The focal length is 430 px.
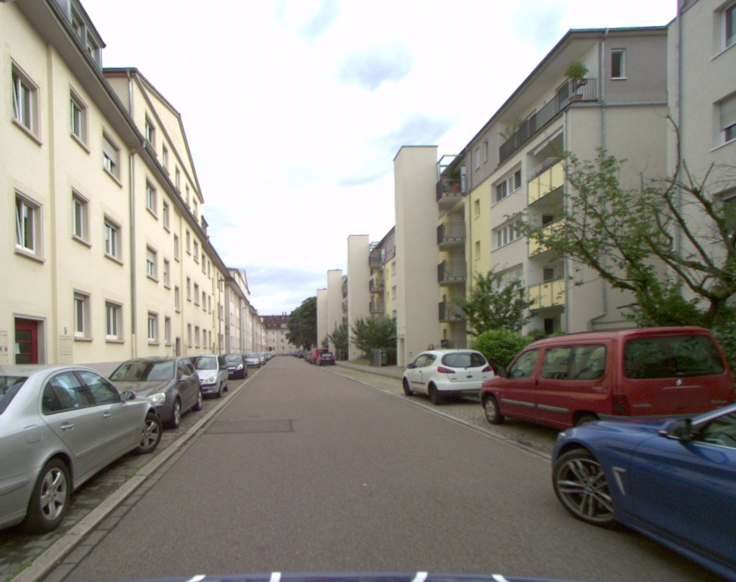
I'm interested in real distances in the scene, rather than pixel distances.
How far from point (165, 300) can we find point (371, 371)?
1523 centimetres

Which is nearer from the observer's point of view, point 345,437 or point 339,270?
point 345,437

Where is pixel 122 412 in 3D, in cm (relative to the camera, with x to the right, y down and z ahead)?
(-313, 152, 489)

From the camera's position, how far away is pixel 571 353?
7.28 m

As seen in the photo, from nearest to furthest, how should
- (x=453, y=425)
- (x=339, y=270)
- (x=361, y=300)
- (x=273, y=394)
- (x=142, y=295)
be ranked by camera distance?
1. (x=453, y=425)
2. (x=273, y=394)
3. (x=142, y=295)
4. (x=361, y=300)
5. (x=339, y=270)

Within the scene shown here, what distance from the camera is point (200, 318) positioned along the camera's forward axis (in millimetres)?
30404

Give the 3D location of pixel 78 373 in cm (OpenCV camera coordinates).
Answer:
(-861, 236, 1129)

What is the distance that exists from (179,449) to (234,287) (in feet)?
170

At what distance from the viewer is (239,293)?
62070 mm

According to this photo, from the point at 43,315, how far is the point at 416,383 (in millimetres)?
10852

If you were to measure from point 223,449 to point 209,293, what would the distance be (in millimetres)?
31366

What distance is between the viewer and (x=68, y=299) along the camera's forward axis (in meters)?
11.2

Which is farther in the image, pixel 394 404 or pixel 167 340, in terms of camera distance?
pixel 167 340

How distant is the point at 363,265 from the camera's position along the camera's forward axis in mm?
57764

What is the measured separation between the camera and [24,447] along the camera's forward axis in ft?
9.38

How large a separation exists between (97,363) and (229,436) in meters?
8.11

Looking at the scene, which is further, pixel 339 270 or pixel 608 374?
pixel 339 270

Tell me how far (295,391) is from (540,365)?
35.0ft

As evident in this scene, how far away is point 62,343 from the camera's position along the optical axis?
10.7m

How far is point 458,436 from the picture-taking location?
28.1ft

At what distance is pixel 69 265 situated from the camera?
37.5ft

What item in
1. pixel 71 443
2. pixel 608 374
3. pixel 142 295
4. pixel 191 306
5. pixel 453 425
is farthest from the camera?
pixel 191 306

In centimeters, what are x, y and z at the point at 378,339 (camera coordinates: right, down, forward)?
(76, 460, 4198)
